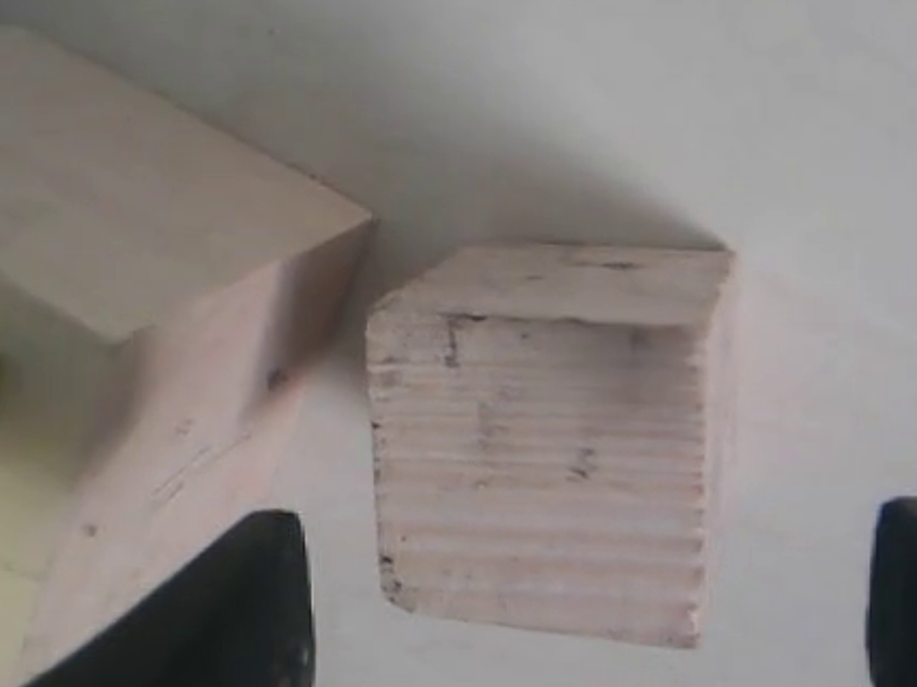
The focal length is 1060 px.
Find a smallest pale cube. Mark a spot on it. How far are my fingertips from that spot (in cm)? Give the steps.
Where the fingertips would meet: at (590, 584), depth ≈ 12.0 cm
Smallest pale cube: at (548, 378), depth ≈ 15.0 cm
Forward = object depth − fingertip depth = 15.0 − 12.0 = 3.0 cm
Right of the fingertips ≈ -0.5 cm
Down from the fingertips ≈ -2.1 cm
Total distance = √(forward² + right² + down²) = √(3.0² + (-0.5)² + (-2.1)²) = 3.7 cm
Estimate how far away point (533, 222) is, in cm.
19.6
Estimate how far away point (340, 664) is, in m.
0.232
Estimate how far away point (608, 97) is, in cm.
18.6
